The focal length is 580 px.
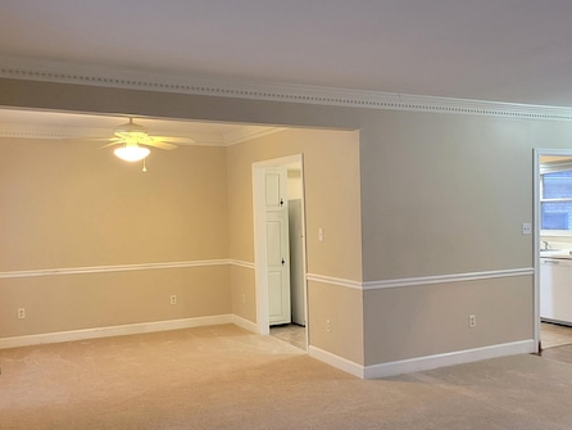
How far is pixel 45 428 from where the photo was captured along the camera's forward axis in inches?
163

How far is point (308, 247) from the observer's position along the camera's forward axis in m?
5.86

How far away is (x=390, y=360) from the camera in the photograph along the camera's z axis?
5.08 metres

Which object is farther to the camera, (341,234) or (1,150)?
(1,150)

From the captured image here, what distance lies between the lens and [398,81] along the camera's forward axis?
4.49 meters

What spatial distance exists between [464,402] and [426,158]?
2.19 meters

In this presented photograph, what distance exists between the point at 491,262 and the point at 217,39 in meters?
3.58

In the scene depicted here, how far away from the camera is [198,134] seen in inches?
297

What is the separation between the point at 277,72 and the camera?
164 inches

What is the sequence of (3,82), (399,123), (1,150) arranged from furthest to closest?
1. (1,150)
2. (399,123)
3. (3,82)

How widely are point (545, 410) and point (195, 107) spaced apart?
11.0ft

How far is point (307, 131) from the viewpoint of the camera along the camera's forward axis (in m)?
5.75

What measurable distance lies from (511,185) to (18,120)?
520 cm

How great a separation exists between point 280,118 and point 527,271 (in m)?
3.04

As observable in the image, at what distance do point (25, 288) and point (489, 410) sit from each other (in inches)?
207

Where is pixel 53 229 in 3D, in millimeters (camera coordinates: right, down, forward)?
(-2700, 171, 6989)

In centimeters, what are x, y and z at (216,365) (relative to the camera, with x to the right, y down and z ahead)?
(-68, 147, 568)

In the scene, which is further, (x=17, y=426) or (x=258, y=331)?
(x=258, y=331)

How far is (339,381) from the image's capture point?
4920 mm

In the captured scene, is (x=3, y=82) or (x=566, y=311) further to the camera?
(x=566, y=311)

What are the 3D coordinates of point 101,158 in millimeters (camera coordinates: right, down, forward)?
(-2210, -675, 7231)

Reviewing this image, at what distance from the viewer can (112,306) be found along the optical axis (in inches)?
286

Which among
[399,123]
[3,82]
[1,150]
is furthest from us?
[1,150]
